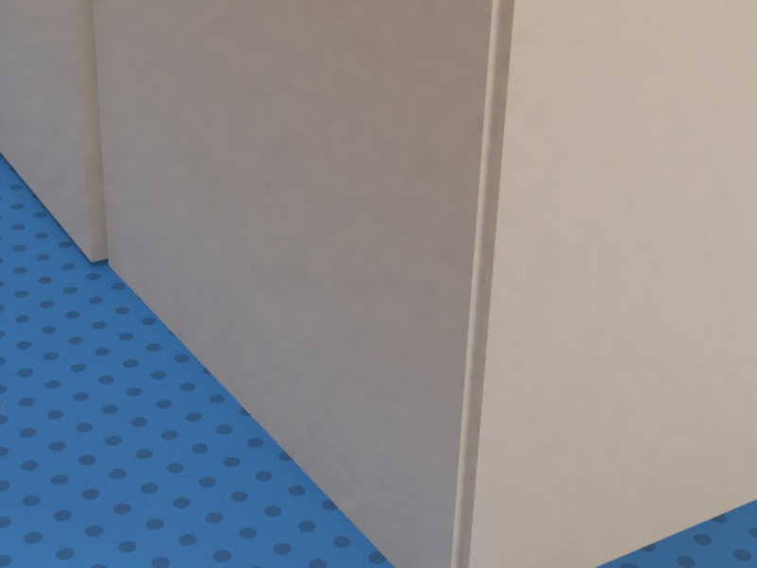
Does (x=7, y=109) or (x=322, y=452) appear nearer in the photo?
(x=322, y=452)

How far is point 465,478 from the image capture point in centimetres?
55.6

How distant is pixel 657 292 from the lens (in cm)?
56.2

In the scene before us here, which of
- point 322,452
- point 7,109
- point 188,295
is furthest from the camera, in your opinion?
point 7,109

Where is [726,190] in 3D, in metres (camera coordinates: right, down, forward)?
(0.124, -0.033, 0.558)

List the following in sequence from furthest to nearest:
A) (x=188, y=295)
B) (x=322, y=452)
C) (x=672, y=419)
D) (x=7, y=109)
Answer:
(x=7, y=109) > (x=188, y=295) > (x=322, y=452) > (x=672, y=419)

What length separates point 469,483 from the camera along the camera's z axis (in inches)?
21.99

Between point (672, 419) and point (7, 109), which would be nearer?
point (672, 419)

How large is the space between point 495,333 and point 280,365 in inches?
6.18

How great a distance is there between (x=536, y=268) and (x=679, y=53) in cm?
8.4

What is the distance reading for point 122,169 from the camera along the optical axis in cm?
76.1

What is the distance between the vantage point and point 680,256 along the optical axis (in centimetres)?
56.0

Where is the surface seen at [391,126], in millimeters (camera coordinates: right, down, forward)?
(4, -54, 533)

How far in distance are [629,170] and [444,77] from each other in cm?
7.5

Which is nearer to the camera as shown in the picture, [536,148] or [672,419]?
[536,148]

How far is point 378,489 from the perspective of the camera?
61.0 centimetres

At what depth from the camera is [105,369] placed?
727 mm

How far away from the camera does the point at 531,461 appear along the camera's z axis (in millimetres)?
567

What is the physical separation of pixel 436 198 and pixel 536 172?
36mm

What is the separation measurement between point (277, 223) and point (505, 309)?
138 mm

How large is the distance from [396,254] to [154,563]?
0.16 metres

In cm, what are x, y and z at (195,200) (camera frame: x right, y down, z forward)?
(-8.1, -3.7, 69.3)

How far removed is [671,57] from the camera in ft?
1.68
